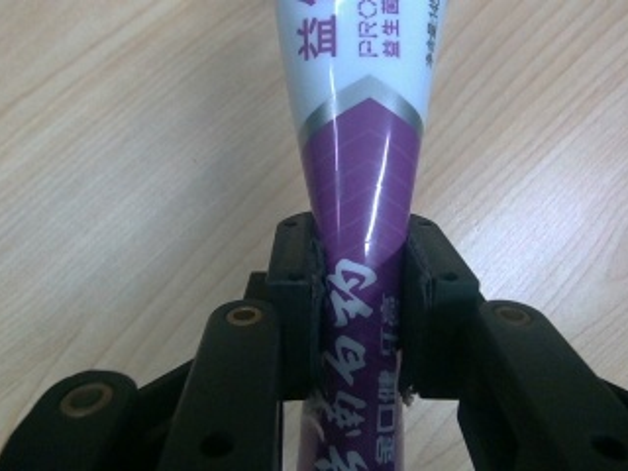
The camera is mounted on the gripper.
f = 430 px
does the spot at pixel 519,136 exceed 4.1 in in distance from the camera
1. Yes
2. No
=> 1.
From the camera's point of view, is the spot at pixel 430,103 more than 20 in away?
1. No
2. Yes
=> 1.
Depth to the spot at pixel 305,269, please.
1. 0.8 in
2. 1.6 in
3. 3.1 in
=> 3.
